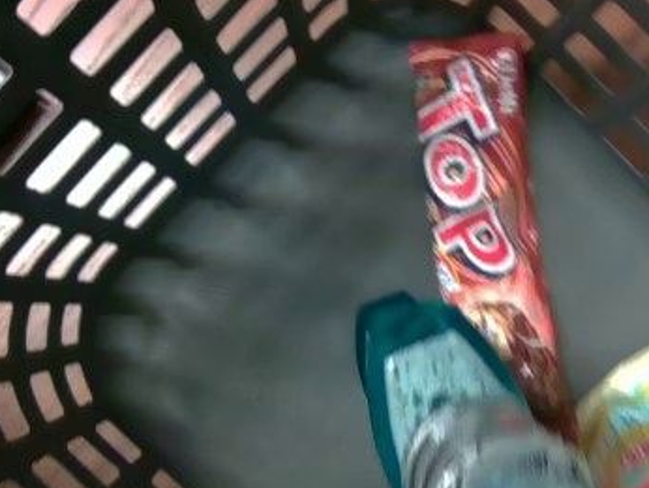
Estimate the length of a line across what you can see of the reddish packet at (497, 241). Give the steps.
True size ≈ 4.6 cm
Edges: (434, 250), (537, 236)
Apparent size = √((537 − 434)² + (250 − 236)²) = 104 px
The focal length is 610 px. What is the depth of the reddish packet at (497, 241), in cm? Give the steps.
Depth = focal length × true size ÷ apparent size = 610 × 4.6 ÷ 104 = 27.0 cm
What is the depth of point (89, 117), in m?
0.172
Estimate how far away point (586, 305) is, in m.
0.275
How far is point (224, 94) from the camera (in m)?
0.223
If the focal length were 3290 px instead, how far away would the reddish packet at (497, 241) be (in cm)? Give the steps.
Depth = focal length × true size ÷ apparent size = 3290 × 4.6 ÷ 104 = 145.5 cm
